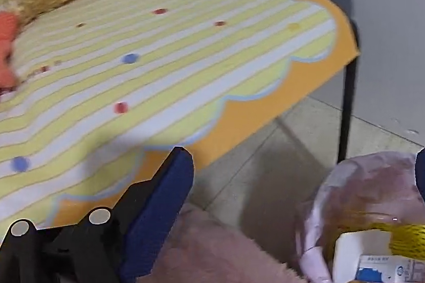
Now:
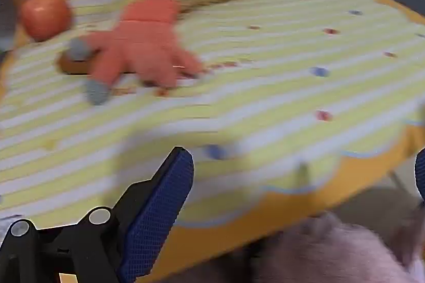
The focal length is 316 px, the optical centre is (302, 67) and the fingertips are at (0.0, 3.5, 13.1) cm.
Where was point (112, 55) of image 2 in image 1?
out of view
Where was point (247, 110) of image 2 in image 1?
[50, 115]
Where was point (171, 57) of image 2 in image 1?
out of view
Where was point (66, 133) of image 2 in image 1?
out of view
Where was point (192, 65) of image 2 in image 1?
[5, 79]
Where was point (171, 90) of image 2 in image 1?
out of view
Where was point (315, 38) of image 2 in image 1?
[139, 22]
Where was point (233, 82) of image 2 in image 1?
[42, 88]
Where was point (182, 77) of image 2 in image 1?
[2, 92]
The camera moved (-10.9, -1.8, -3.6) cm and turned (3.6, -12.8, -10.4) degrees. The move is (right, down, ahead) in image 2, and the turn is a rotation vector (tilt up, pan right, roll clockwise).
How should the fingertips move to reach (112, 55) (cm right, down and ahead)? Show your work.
In image 1: out of view, so can't triangulate
Depth by eye ≈ 24.2 cm
Right of the camera ≈ -16.7 cm
Down from the camera ≈ -1.0 cm
Offset = (right, down, depth) − fingertips = (-16.7, -1.0, 24.2) − (0.0, 3.5, 13.1) = (-16.7, -4.5, 11.1) cm
Would closing now pinch that exact spot? no
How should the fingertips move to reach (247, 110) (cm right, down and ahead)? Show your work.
In image 1: (50, 115)
Lens distortion: too large to triangulate
Depth by eye ≈ 25.6 cm
Right of the camera = (x − centre x) × depth ÷ focal length = (247 − 302) × 25.6 ÷ 316 = -4.5 cm
Down from the camera = (y − centre y) × depth ÷ focal length = (110 − 67) × 25.6 ÷ 316 = 3.5 cm
Offset = (right, down, depth) − fingertips = (-4.5, 3.5, 25.6) − (0.0, 3.5, 13.1) = (-4.5, 0.0, 12.5) cm
Would closing now pinch that exact spot? no
